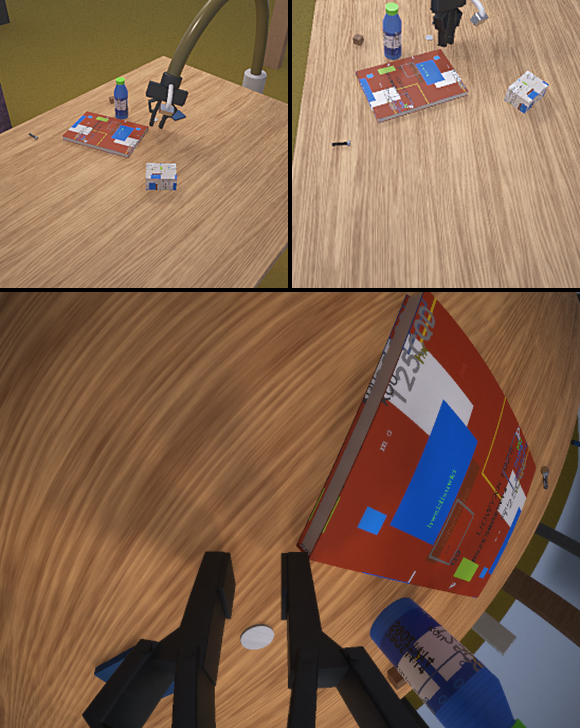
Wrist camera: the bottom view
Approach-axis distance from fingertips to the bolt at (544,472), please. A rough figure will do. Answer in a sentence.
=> In the pointing direction, the distance still to close between the jaws and the bolt at (544,472) is 13 centimeters.
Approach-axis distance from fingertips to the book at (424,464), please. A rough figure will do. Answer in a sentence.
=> In the pointing direction, the distance still to close between the jaws and the book at (424,464) is 4 centimeters.
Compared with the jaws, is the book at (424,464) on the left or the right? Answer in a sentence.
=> The lateral correction needed for the book at (424,464) is to the right.
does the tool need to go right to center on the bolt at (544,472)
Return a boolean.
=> true
